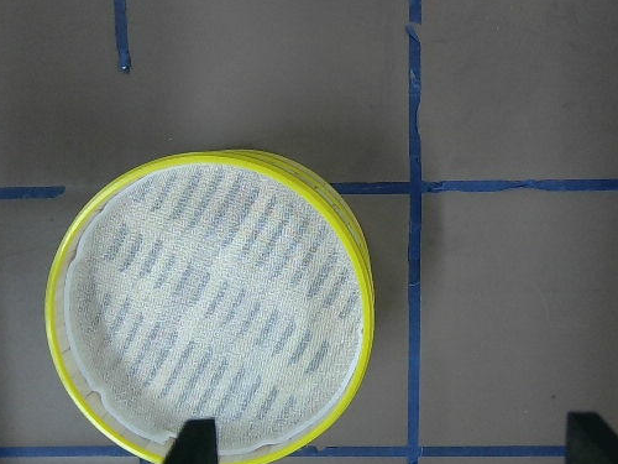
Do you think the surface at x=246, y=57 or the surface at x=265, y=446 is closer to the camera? The surface at x=265, y=446
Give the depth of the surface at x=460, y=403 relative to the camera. Approximately 506 millimetres
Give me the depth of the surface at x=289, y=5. Approximately 465 millimetres
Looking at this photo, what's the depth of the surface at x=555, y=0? Approximately 446 millimetres
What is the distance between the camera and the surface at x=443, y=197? Approximately 479 millimetres
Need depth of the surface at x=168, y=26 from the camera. Approximately 476 millimetres
